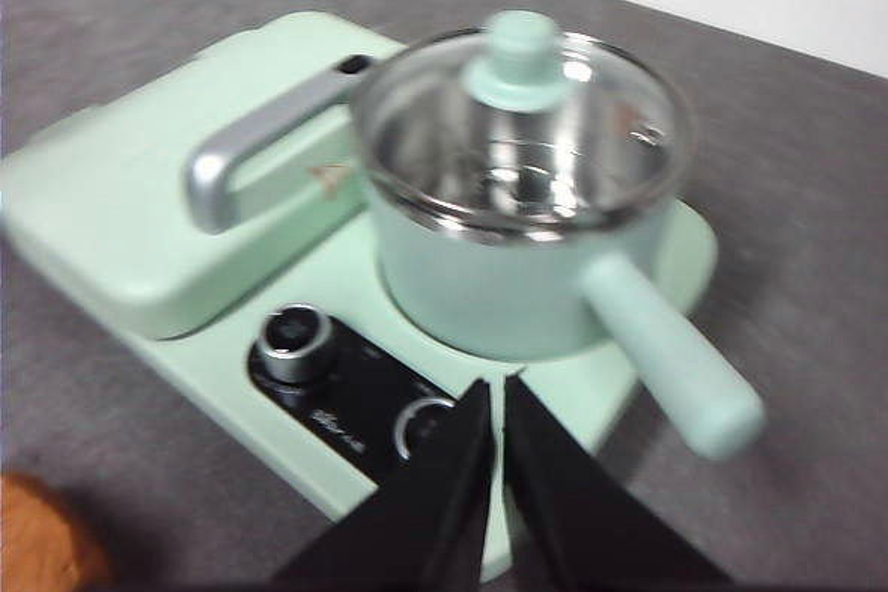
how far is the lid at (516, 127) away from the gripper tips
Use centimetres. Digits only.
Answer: 18.8
